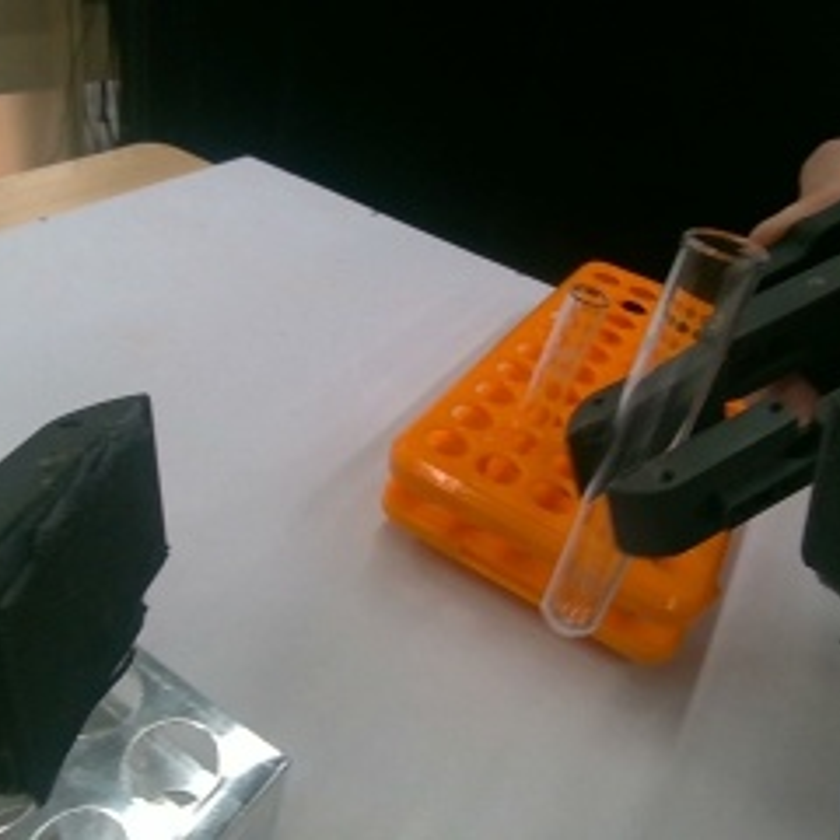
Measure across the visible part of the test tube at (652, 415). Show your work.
Physical span ≈ 9.6 cm
Opposite edges: (561, 635), (729, 234)
Span in pixels = √((729 − 561)² + (635 − 234)²) = 435 px
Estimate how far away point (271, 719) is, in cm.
24.2
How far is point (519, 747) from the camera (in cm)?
25.1
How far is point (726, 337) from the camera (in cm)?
14.4
